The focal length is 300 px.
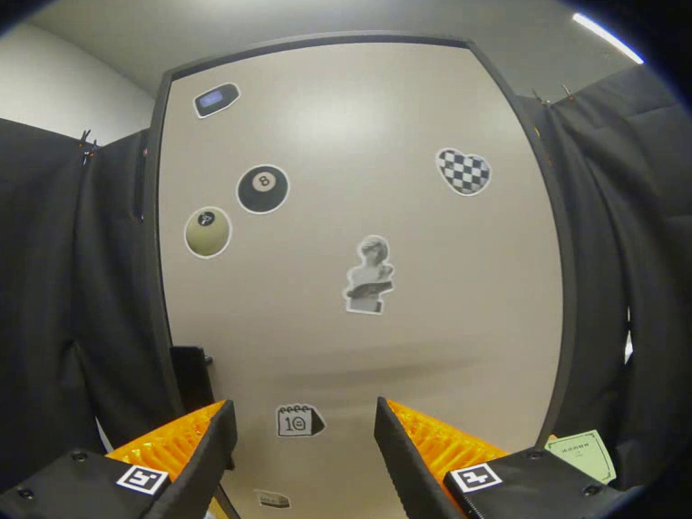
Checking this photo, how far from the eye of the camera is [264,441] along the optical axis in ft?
0.70

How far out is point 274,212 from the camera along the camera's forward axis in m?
0.23

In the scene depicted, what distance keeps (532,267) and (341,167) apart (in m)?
0.19

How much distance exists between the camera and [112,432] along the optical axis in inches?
24.49

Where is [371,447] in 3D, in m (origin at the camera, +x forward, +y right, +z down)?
(0.214, 0.031, 0.194)

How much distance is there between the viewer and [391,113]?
22.9cm

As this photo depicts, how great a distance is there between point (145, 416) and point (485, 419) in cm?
105.9

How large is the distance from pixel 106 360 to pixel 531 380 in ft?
3.76

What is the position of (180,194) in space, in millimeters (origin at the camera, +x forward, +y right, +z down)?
(225, -146, -71)

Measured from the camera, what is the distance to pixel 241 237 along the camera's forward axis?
0.734 feet

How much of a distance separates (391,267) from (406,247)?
2.2 cm

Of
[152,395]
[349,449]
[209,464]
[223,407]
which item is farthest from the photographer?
[152,395]

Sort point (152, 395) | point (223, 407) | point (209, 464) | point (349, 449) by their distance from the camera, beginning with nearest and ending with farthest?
point (209, 464), point (223, 407), point (349, 449), point (152, 395)

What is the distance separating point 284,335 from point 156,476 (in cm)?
17.0

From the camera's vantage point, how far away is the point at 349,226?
0.22m

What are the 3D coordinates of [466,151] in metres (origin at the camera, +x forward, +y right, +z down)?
(0.225, 0.109, -0.108)

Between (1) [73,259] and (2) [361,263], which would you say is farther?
(1) [73,259]

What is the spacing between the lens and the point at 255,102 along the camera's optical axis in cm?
23.1

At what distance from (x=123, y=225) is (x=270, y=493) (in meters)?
1.05

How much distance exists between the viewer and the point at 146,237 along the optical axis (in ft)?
0.73

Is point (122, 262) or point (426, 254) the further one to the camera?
point (122, 262)

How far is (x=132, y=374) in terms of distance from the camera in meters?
0.71

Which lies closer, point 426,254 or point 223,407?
point 223,407
